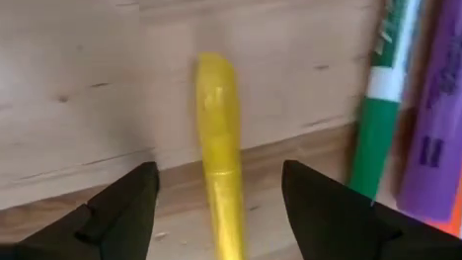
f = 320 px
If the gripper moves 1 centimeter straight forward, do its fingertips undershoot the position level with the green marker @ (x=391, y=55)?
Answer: Yes.
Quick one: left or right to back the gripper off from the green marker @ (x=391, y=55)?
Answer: left
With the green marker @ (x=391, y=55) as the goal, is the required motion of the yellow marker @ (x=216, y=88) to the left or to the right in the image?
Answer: right
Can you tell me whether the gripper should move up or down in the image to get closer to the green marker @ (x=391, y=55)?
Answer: up
